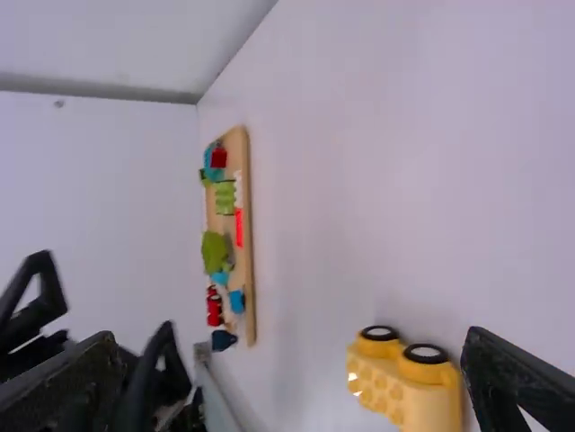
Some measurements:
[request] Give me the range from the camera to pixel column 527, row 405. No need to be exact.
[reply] 0.07 meters
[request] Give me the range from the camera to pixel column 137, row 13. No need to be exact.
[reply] 0.52 meters
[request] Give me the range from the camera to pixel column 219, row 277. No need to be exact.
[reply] 0.70 meters
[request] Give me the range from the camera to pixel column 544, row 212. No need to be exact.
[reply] 0.18 meters
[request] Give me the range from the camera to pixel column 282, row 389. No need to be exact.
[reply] 0.50 meters
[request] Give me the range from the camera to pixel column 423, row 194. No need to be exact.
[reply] 0.25 meters
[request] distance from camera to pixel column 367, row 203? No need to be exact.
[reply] 0.31 meters
